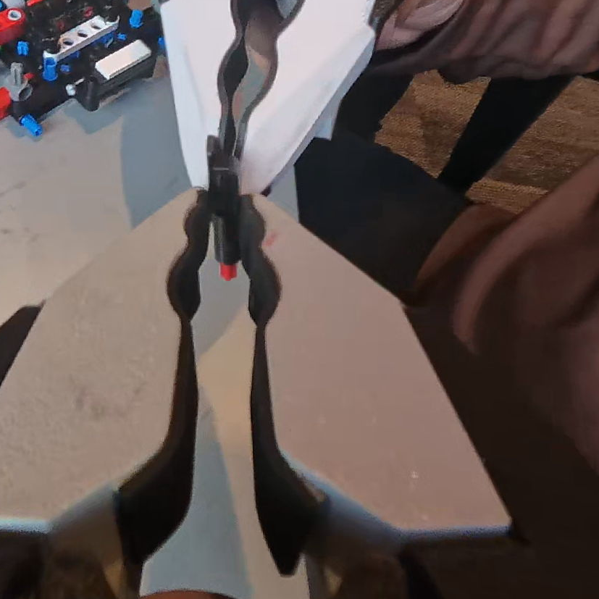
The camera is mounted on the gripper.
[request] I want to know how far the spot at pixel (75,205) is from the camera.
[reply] It's about 22.2 centimetres away.
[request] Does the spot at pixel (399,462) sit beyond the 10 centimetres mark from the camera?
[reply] no
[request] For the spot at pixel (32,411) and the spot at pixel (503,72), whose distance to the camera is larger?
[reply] I think the spot at pixel (503,72).
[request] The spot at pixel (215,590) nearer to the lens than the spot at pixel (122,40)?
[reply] yes
